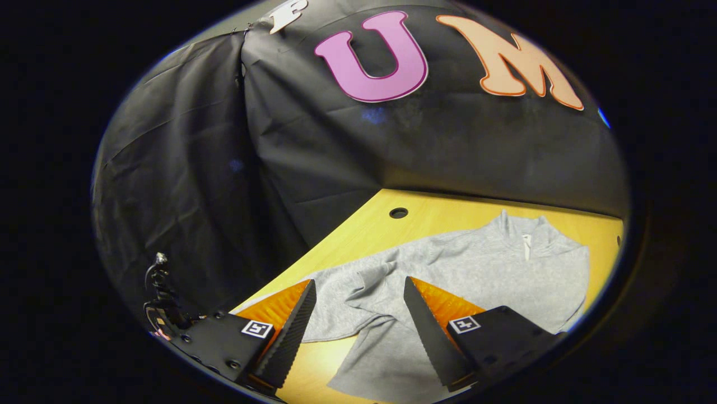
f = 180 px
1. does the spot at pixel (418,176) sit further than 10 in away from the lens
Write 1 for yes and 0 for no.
1
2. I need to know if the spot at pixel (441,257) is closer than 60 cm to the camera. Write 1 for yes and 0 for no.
1
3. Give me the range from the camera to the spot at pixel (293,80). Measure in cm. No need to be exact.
It's roughly 44 cm from the lens.
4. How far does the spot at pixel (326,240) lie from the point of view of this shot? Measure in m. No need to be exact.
It's 0.47 m away.
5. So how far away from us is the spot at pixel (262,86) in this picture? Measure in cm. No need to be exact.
It's roughly 47 cm from the lens.
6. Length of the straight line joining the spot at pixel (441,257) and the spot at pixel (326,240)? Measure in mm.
~296 mm
